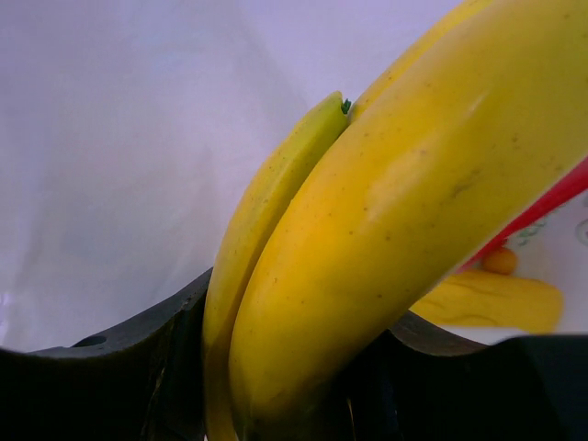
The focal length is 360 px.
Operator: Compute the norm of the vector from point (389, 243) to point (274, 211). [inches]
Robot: approximately 1.1 in
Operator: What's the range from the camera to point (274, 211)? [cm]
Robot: approximately 7.9 cm
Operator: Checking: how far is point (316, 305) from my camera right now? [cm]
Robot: approximately 6.9 cm
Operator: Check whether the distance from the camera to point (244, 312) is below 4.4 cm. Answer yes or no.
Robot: no
